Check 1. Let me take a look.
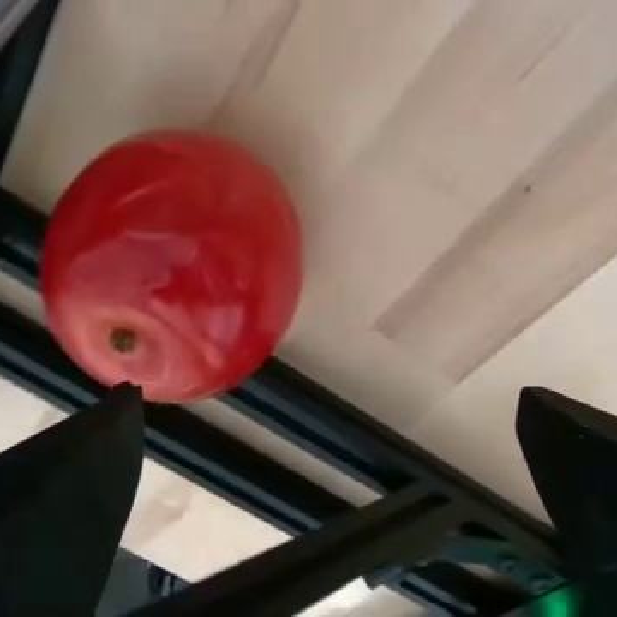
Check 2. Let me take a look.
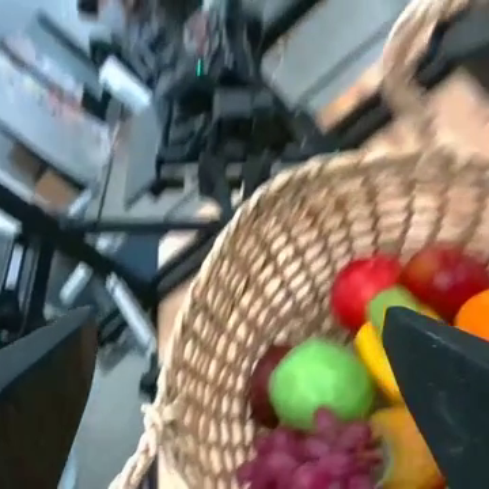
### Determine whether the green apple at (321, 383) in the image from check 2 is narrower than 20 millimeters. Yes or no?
No.

